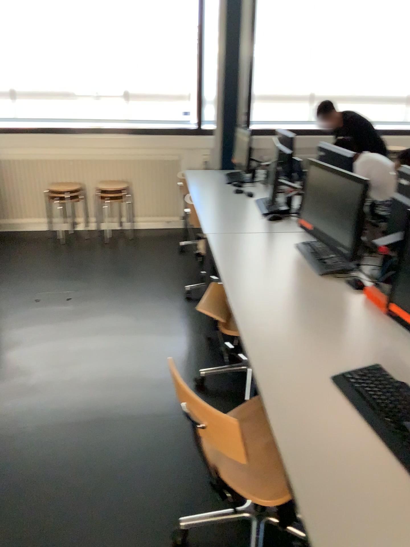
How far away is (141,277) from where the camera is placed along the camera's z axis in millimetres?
3955

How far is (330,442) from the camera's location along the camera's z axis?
1177 millimetres

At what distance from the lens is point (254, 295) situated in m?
1.99

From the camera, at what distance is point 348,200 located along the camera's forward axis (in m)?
2.19

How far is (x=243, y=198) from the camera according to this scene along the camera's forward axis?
12.1 ft

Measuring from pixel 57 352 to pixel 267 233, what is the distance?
1.51m

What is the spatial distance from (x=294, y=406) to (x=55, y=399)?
5.13 ft

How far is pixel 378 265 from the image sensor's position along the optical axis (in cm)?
227

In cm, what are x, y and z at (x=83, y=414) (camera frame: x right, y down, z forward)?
(-62, 75, 232)

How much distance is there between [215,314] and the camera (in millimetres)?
2455

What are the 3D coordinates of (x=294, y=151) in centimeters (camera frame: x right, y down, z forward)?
(91, -116, 456)

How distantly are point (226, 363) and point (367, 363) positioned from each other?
1.35 m

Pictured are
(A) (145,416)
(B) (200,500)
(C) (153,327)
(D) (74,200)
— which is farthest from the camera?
(D) (74,200)

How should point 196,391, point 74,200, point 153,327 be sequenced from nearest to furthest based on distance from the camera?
point 196,391 → point 153,327 → point 74,200

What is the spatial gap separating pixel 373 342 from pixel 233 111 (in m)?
3.60

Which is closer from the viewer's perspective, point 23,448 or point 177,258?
point 23,448

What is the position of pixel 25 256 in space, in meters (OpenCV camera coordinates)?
(-1.72, -0.11, 4.38)

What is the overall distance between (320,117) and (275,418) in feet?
12.4

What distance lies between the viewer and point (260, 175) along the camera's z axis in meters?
4.31

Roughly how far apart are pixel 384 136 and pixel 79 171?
312 centimetres

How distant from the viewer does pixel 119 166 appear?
499 cm

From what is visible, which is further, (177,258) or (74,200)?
(74,200)

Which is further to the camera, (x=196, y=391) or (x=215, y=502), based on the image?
(x=196, y=391)
